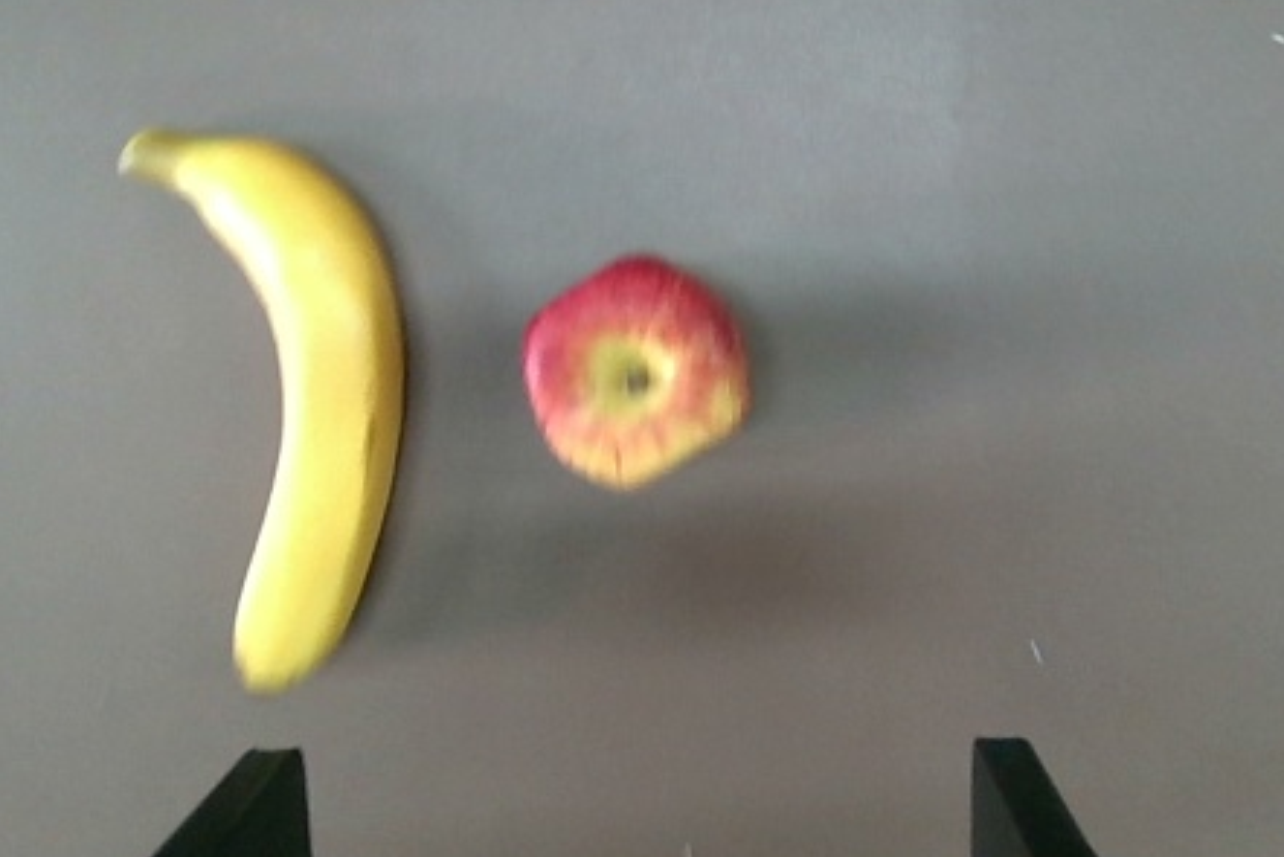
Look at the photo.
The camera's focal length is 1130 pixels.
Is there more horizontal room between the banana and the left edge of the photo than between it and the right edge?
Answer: no
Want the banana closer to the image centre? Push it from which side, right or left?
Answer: left
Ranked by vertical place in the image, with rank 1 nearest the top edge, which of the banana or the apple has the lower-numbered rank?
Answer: the banana
